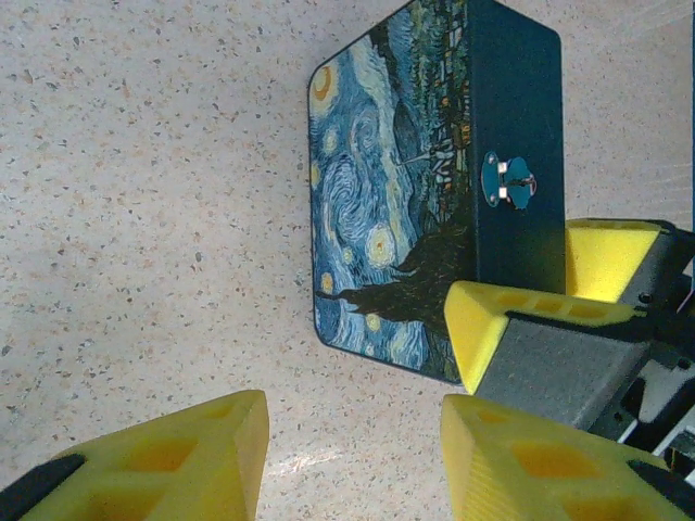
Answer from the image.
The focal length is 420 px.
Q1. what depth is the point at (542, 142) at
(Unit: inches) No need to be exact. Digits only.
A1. 8

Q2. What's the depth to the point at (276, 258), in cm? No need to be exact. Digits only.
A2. 26

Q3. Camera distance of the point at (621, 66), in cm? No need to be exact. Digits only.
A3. 50

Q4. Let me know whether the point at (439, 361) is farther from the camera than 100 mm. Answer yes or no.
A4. yes

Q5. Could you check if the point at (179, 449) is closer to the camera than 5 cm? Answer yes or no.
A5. no

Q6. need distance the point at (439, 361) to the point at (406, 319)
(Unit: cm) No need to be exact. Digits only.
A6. 3

